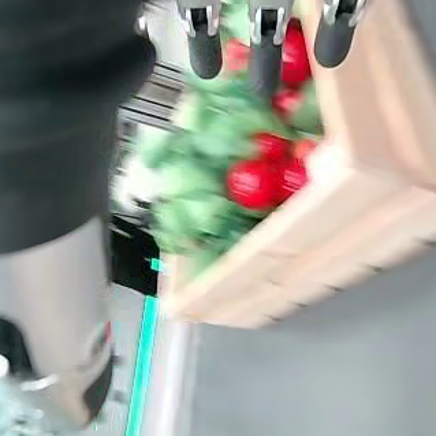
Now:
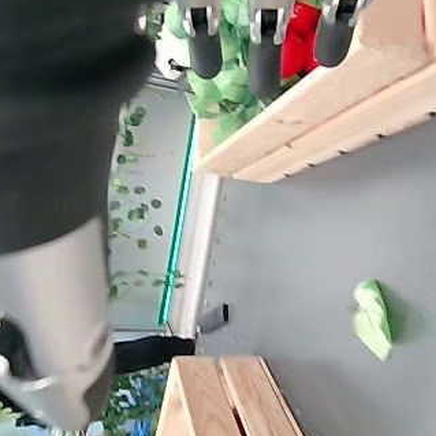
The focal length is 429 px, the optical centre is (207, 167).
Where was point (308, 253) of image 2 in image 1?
[305, 416]
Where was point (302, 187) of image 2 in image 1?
[291, 332]
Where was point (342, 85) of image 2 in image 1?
[328, 213]
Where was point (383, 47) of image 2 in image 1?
[369, 170]
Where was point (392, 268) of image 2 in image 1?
[413, 431]
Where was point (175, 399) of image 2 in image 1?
out of view
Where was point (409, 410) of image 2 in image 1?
out of view
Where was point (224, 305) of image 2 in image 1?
out of view
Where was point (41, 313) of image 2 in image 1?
on the gripper
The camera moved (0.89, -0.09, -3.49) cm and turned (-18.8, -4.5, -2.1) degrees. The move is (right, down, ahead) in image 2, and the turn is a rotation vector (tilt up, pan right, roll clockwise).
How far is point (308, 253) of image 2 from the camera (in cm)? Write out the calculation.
Same point in image 1: (305, 416)
Lens distortion: small
Without the rotation = (305, 416) rotated by (18.8, 4.5, 2.1) degrees = (321, 259)
Parallax in x = 321 − 308 = 13 px
Pixels from centre = 321 − 207 = 114 px
Depth = (focal length × move right − pixels from centre × move ahead) / parallax = (429 × 0.89 − 114 × (-3.49)) / 13 = (381.81 − (-397.86)) / 13 = 779.67 / 13 = 60.0 cm
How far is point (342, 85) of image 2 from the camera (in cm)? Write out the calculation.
Same point in image 1: (328, 213)
Lens distortion: small
Without the rotation = (328, 213) rotated by (18.8, 4.5, 2.1) degrees = (369, 75)
Parallax in x = 369 − 342 = 27 px
Pixels from centre = 369 − 207 = 162 px
Depth = (focal length × move right − pixels from centre × move ahead) / parallax = (429 × 0.89 − 162 × (-3.49)) / 27 = (381.81 − (-565.38)) / 27 = 947.19 / 27 = 35.1 cm
